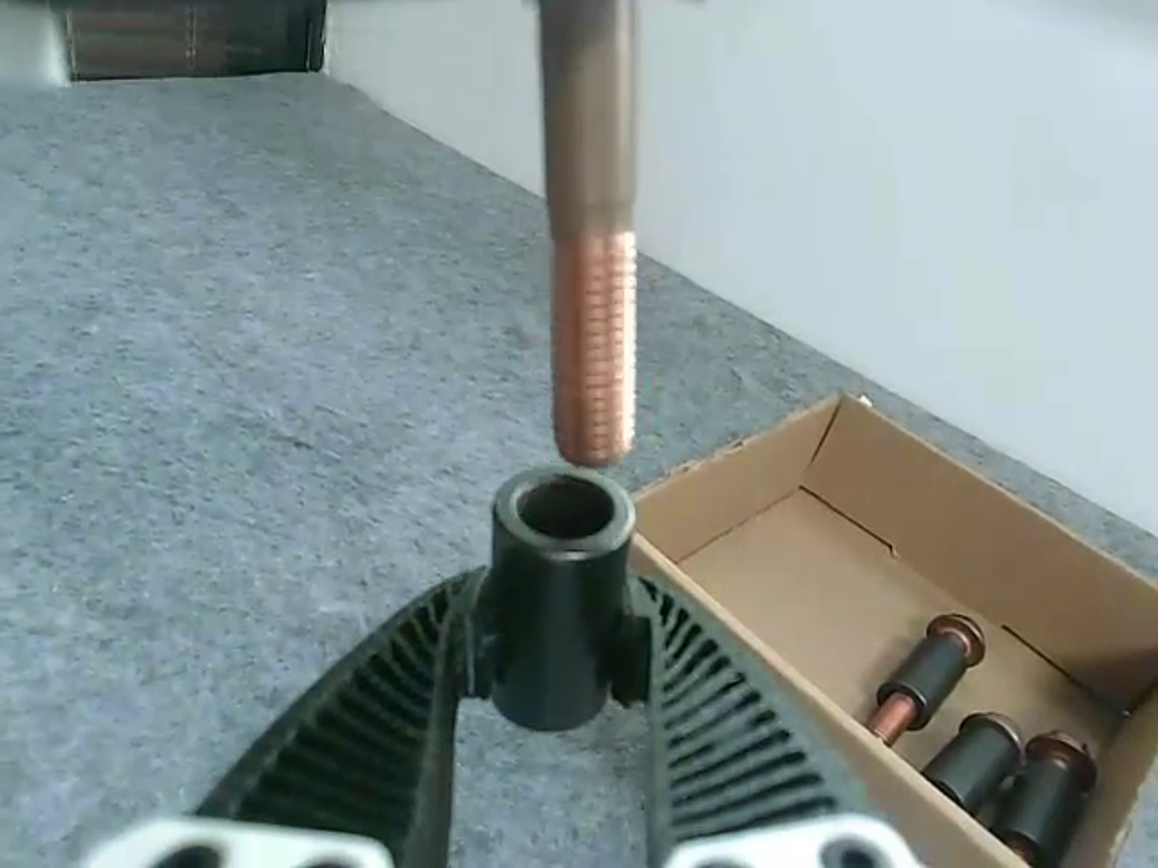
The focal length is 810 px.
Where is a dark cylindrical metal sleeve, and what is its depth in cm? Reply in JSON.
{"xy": [565, 519], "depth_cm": 11.9}
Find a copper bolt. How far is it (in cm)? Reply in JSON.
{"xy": [585, 37], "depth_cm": 7.1}
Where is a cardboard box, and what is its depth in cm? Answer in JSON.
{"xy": [829, 532], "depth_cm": 35.2}
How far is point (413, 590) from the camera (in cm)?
27.6
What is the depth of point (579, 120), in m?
0.07
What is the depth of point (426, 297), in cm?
44.2
